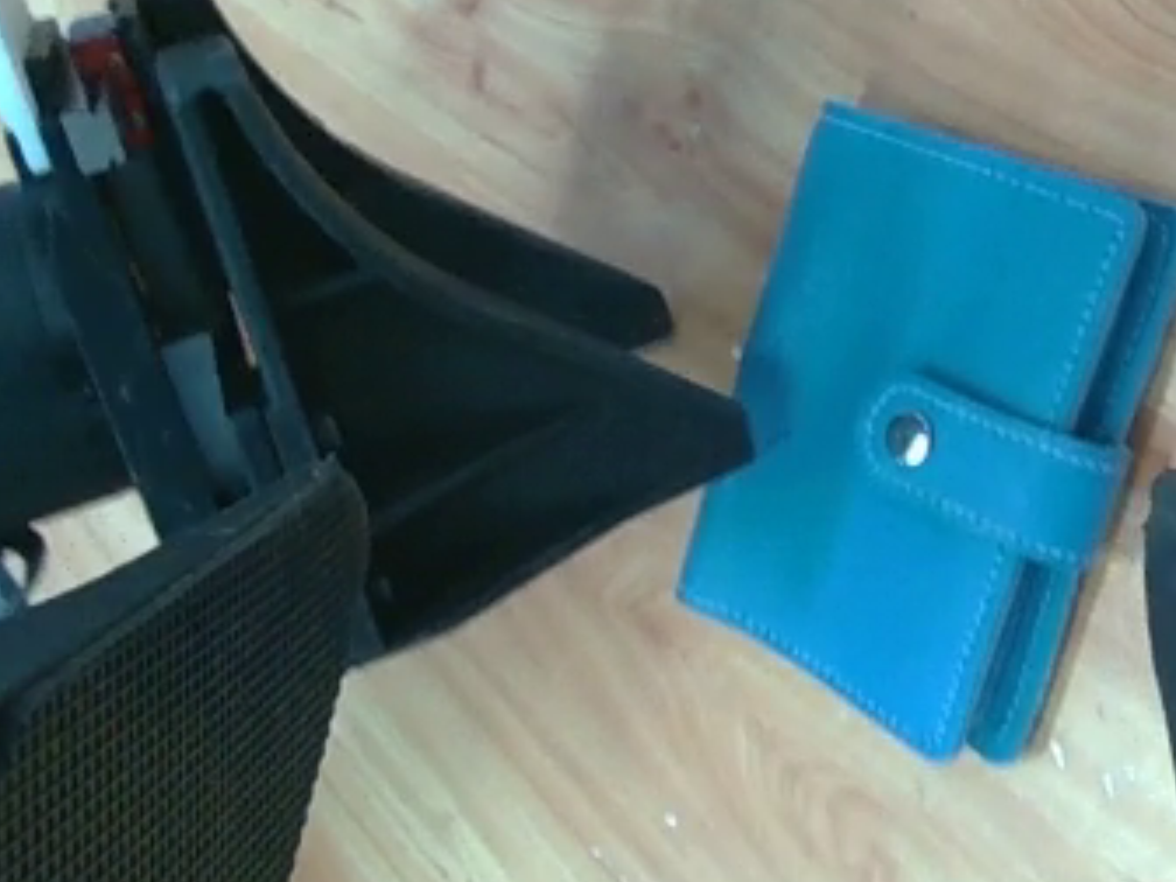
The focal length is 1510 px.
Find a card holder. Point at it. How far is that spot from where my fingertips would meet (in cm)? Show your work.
Where the fingertips would meet: at (750, 508), depth: about 14.9 cm
Card holder: at (974, 285), depth: about 26.5 cm
Ahead = object depth - fingertip depth = 26.5 - 14.9 = 11.6 cm
Right of the fingertips: about 3.5 cm
Down from the fingertips: about -2.4 cm
Total distance = sqrt(ahead^2 + right^2 + down^2) = sqrt(11.6^2 + 3.5^2 + (-2.4)^2) = 12.4 cm
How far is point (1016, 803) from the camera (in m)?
0.27
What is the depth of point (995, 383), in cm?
26.0
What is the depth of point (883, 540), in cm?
27.4
